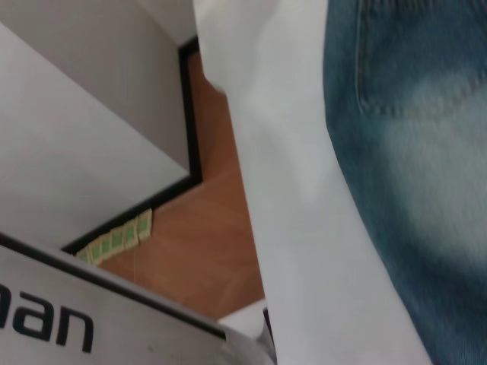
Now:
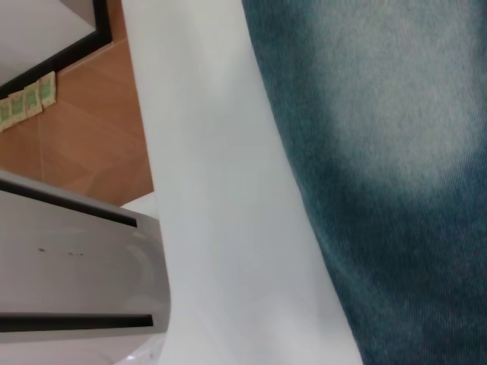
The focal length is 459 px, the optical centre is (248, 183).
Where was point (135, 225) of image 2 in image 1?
[224, 338]
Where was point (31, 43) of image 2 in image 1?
[135, 185]
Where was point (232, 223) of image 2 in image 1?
[330, 297]
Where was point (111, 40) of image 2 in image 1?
[201, 181]
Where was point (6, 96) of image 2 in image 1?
[108, 231]
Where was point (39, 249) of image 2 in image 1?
[148, 348]
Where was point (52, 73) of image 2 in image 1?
[149, 210]
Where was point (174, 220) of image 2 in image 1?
[281, 297]
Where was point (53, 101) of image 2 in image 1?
[148, 235]
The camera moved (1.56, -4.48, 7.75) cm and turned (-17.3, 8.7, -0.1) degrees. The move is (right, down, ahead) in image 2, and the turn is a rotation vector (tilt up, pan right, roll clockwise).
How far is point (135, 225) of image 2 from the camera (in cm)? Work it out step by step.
Same point in image 1: (224, 338)
Lens distortion: small
Without the rotation = (224, 338) rotated by (17.3, -8.7, 0.1) degrees = (156, 195)
Disparity in y = 195 − 225 = -30 px
Pixels from centre = 195 − 183 = 12 px
Depth = (focal length × move down − pixels from centre × move ahead) / disparity = (459 × (-4.48) − 12 × 7.75) / (-30) = (-2056.32 − 93) / (-30) = -2149.32 / (-30) = 71.6 cm
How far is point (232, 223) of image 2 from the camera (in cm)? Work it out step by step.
Same point in image 1: (330, 297)
Lens distortion: small
Without the rotation = (330, 297) rotated by (17.3, -8.7, 0.1) degrees = (258, 155)
Disparity in y = 155 − 223 = -68 px
Pixels from centre = 155 − 183 = -28 px
Depth = (focal length × move down − pixels from centre × move ahead) / disparity = (459 × (-4.48) − (-28) × 7.75) / (-68) = (-2056.32 − (-217)) / (-68) = -1839.32 / (-68) = 27.0 cm
